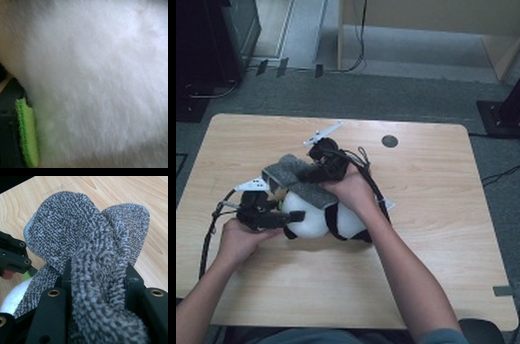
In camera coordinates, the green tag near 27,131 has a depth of 83 millimeters.
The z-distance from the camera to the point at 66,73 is 81 millimeters.
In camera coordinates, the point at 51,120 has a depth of 85 millimeters.
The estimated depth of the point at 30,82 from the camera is 86 millimeters.
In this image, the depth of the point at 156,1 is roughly 97 millimeters.
